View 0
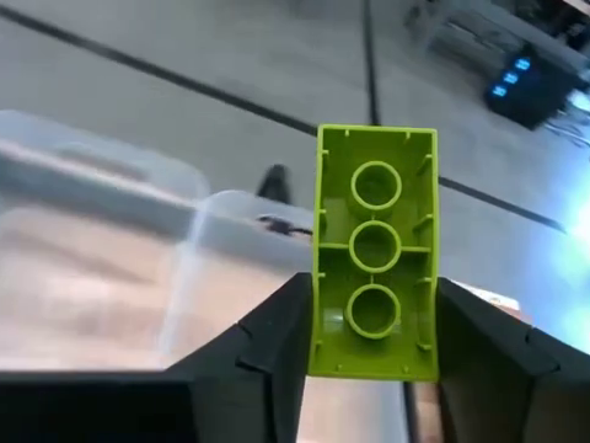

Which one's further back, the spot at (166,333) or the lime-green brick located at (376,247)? spot at (166,333)
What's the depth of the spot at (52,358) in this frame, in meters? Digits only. 0.261
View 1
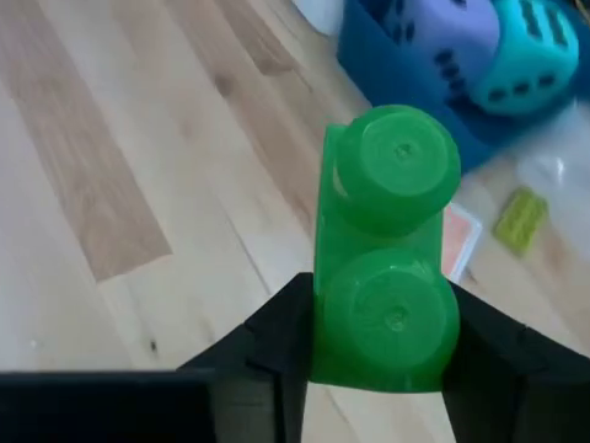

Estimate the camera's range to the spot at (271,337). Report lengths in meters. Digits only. 0.070
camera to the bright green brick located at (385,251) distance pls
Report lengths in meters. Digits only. 0.079
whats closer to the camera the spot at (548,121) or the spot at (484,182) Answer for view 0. spot at (484,182)
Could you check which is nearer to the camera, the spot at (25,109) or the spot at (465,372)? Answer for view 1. spot at (465,372)
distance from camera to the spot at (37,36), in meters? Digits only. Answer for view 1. 0.319
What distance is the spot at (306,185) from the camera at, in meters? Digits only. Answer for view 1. 0.313
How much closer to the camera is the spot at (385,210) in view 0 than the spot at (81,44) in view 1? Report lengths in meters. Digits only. 0.221
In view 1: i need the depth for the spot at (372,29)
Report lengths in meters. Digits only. 0.314
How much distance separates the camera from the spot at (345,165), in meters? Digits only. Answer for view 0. 0.114
